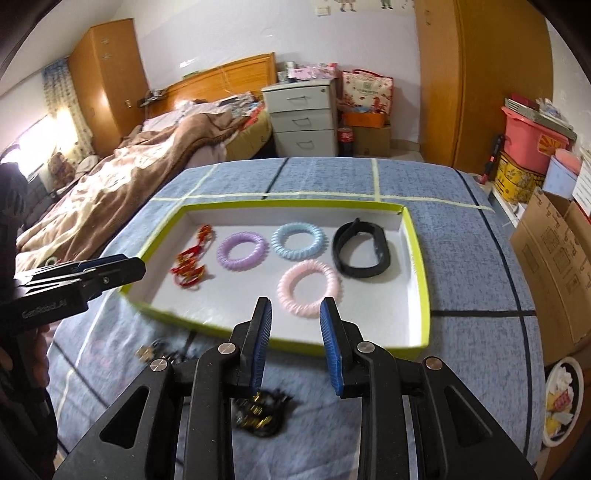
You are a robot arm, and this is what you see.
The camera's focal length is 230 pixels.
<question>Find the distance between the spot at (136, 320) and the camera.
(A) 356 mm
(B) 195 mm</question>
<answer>(B)</answer>
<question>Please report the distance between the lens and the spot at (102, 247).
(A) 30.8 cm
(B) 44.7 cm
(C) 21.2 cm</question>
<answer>(B)</answer>
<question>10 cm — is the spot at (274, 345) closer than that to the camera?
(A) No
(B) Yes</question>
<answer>(A)</answer>
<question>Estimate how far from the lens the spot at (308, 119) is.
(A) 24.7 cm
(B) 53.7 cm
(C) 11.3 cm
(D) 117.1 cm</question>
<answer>(D)</answer>
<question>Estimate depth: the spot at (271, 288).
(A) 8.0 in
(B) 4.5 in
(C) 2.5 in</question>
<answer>(A)</answer>
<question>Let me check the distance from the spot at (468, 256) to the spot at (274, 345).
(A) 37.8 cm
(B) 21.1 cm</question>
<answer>(B)</answer>
